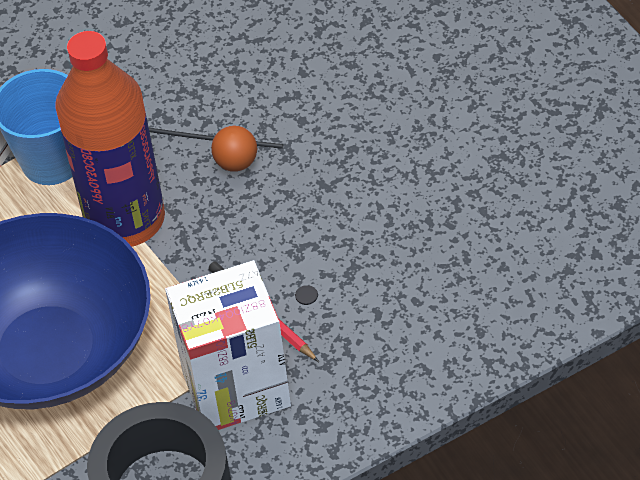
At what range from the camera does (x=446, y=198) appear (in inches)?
70.16

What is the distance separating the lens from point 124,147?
5.485ft

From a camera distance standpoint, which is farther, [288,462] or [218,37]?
[218,37]

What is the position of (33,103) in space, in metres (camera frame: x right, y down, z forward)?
(-0.249, -0.119, 1.814)

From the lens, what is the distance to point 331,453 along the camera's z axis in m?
1.635

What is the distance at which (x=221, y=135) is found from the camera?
1.791 meters

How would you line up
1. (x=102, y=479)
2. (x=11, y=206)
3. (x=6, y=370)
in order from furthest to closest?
(x=11, y=206) → (x=6, y=370) → (x=102, y=479)

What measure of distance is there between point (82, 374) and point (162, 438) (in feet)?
0.327

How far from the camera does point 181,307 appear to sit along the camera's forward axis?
1579 mm

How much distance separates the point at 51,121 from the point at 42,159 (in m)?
0.064

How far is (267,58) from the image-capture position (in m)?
1.893

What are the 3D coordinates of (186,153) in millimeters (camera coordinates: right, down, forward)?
(-117, -76, 1831)

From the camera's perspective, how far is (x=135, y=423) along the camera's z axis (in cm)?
160.7

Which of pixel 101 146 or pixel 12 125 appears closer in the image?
pixel 101 146

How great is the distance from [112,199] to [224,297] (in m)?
0.183

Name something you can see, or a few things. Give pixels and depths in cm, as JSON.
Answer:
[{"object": "ball", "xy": [234, 148], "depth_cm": 178.5}, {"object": "box", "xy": [229, 345], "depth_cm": 156.9}]

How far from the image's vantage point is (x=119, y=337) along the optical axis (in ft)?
5.557

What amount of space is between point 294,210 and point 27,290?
0.237 meters
